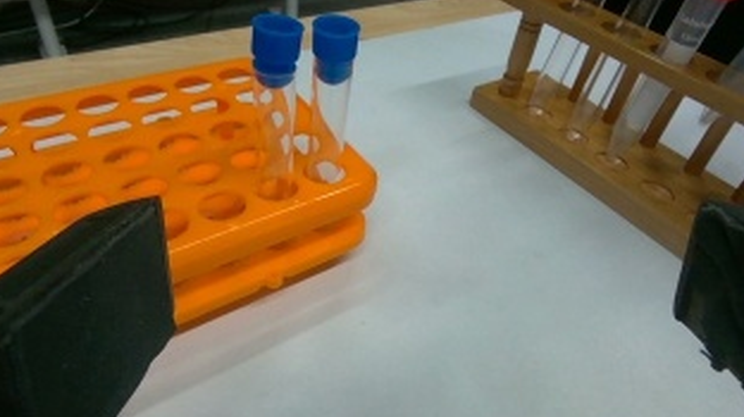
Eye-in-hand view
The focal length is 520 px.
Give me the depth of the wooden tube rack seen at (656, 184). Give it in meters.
0.297 meters
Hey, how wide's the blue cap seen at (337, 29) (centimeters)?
1.4 centimeters
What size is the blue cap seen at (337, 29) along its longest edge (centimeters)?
2.3 centimeters
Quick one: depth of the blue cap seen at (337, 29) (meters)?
0.179 meters
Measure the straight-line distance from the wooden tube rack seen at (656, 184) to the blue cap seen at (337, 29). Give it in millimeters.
218 millimeters
